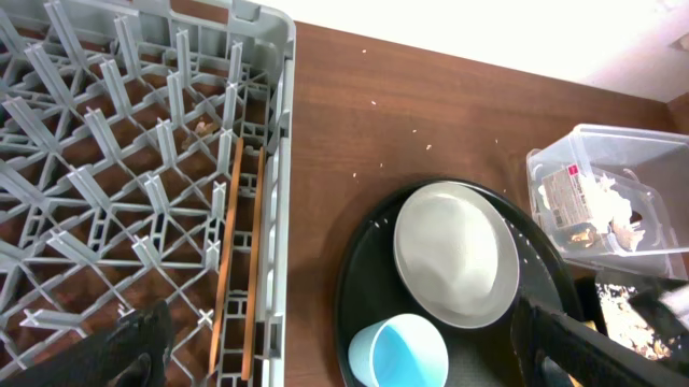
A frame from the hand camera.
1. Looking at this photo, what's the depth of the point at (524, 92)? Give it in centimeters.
66.6 cm
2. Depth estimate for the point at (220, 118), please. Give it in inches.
16.1 in
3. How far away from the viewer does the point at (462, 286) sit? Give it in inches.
17.6 in
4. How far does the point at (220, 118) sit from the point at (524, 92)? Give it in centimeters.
56.4 cm
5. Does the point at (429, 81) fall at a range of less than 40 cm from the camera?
no
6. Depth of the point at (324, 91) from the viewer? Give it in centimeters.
50.0 cm
